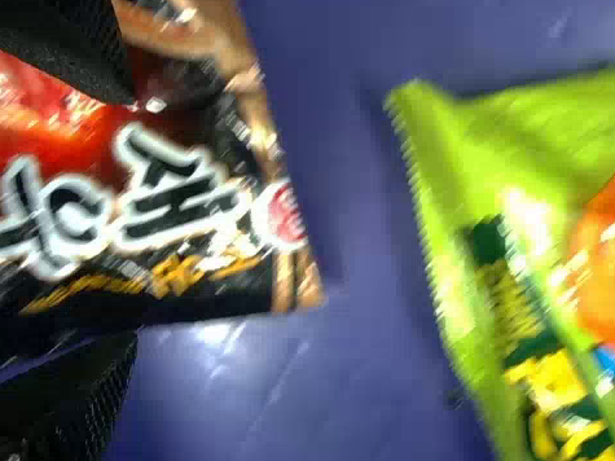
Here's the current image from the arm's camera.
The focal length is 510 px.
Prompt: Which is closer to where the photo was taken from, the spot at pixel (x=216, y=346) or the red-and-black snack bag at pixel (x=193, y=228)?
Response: the red-and-black snack bag at pixel (x=193, y=228)

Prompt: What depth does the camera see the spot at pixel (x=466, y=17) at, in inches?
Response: 6.9 in

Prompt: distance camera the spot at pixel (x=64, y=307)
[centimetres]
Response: 19.1 cm

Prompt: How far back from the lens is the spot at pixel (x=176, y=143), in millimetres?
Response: 171 mm

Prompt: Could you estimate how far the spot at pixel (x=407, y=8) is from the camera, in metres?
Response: 0.178 m

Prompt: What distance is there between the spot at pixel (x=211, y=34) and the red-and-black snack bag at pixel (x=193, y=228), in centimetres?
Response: 6.6 cm

